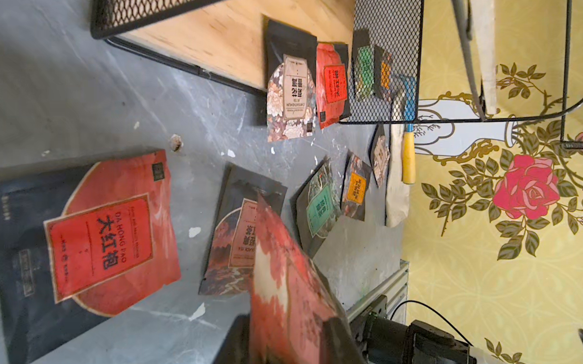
At what distance from the camera does the dark tea bag located at 244,231 appear? Answer in cm.
Roughly 26.3 cm from the viewpoint.
Between the flat red tea bag located at 88,251 and the point at 563,348, which is further from where the shot was taken?
The point at 563,348 is more distant.
Please tell me the depth of the point at 262,337 as seen from the camera. Answer in cm.
About 9.3 cm.
Given the point at 216,59 and the point at 47,171, return the one farther from the camera.
The point at 216,59 lies farther out.
